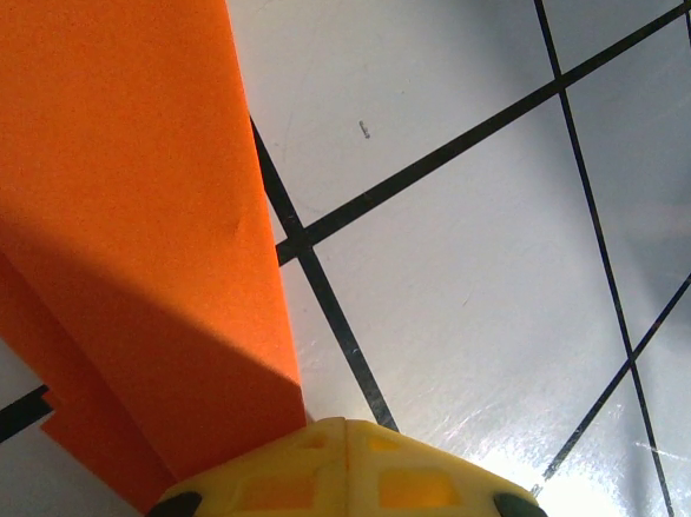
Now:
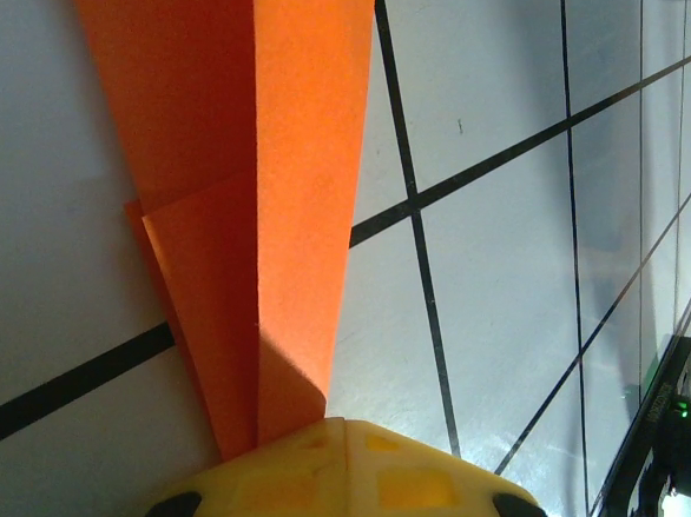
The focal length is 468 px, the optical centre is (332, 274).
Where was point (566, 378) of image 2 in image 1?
[612, 391]
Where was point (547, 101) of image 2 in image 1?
[514, 66]
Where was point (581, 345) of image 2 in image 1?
[631, 348]
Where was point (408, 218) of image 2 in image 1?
[294, 260]
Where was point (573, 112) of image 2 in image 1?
[566, 68]
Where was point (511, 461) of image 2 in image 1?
hidden
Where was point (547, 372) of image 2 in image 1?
[577, 391]
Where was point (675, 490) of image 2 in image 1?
out of view
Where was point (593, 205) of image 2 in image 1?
[624, 174]
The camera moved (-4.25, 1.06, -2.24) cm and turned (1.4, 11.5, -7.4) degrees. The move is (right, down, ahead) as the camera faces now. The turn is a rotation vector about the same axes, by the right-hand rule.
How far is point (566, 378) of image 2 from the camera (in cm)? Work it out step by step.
Same point in image 1: (612, 391)
Lens distortion: small
Without the rotation = (612, 391) rotated by (-1.4, -11.5, 7.4) degrees = (482, 419)
Shift in x = 482 − 566 = -84 px
Pixels from centre = 482 − 332 = 150 px
Depth = (focal length × move right − pixels from centre × move ahead) ÷ shift = (468 × (-4.25) − 150 × (-2.24)) ÷ (-84) = (-1989 − (-336)) ÷ (-84) = -1653 ÷ (-84) = 19.7 cm
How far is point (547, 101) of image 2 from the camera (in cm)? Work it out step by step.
Same point in image 1: (514, 66)
Lens distortion: small
Without the rotation = (514, 66) rotated by (-1.4, -11.5, 7.4) degrees = (434, 109)
Shift in x = 434 − 547 = -113 px
Pixels from centre = 434 − 332 = 102 px
Depth = (focal length × move right − pixels from centre × move ahead) ÷ shift = (468 × (-4.25) − 102 × (-2.24)) ÷ (-113) = (-1989 − (-228.48)) ÷ (-113) = -1760.52 ÷ (-113) = 15.6 cm
